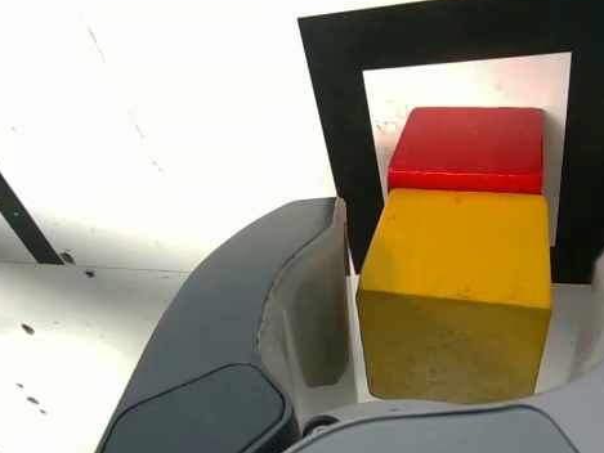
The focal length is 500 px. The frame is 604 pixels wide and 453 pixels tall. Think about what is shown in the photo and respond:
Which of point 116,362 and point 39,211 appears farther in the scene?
point 116,362

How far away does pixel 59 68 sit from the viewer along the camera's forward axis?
20.4cm

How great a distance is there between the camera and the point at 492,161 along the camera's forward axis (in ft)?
0.428

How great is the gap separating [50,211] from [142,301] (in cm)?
6.6

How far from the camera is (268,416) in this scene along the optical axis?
68mm

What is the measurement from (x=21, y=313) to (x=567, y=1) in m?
0.350

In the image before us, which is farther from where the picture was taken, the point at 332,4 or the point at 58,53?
the point at 58,53

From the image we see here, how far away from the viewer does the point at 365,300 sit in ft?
0.368

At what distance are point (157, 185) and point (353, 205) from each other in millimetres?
88

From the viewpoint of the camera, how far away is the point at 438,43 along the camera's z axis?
0.489 ft

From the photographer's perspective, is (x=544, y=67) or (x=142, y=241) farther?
(x=142, y=241)

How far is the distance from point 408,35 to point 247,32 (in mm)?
53

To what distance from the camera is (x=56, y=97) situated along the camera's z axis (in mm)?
213

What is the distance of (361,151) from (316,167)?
20mm

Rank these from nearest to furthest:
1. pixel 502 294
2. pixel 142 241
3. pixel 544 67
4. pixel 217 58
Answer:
1. pixel 502 294
2. pixel 544 67
3. pixel 217 58
4. pixel 142 241

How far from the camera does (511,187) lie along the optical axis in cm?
12.6

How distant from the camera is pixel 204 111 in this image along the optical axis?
19.3cm

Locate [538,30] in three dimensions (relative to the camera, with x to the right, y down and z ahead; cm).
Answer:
(6.6, -5.5, 13.8)

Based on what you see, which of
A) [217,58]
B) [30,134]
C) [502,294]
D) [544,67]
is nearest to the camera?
[502,294]

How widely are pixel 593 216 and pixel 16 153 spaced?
0.808 feet

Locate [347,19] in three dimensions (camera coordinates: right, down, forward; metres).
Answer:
(0.014, -0.063, 0.155)

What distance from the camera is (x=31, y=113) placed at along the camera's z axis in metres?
0.224

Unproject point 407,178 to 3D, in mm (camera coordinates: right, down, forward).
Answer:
(29, -13, 135)
